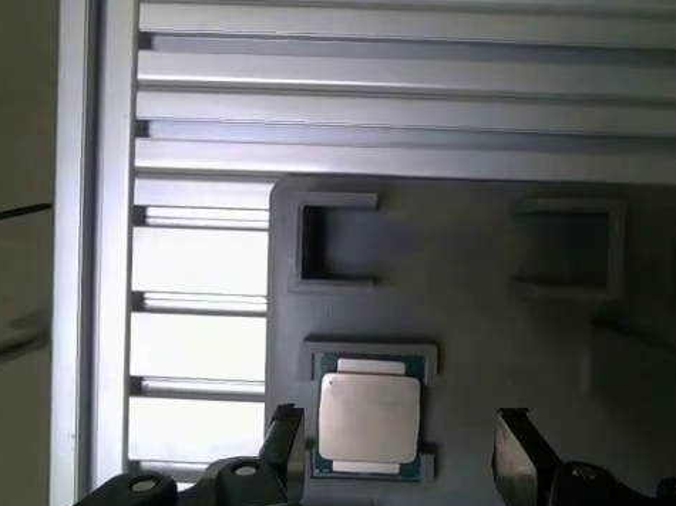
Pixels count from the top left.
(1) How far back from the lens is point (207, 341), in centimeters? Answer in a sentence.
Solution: Point (207, 341) sits 26.1 cm from the camera.
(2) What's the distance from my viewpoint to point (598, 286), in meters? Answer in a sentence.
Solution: From where the picture was taken, point (598, 286) is about 0.212 m away.
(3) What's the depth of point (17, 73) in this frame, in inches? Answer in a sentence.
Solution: Point (17, 73) sits 43.5 in from the camera.
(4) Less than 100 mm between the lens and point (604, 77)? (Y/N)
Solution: N
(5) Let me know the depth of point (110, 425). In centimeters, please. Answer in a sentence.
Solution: The distance from the camera to point (110, 425) is 26.4 cm.
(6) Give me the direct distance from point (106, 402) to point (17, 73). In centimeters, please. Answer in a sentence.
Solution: The Euclidean distance from point (106, 402) to point (17, 73) measures 107.3 cm.
